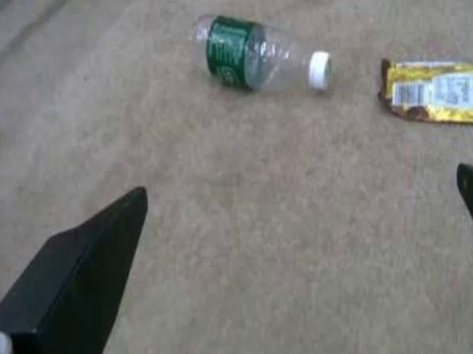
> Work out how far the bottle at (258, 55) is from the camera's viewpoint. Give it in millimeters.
The z-distance from the camera to the bottle at (258, 55) is 451 millimeters.
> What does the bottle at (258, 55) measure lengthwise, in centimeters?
In real life, the bottle at (258, 55) is about 14.9 centimeters long.
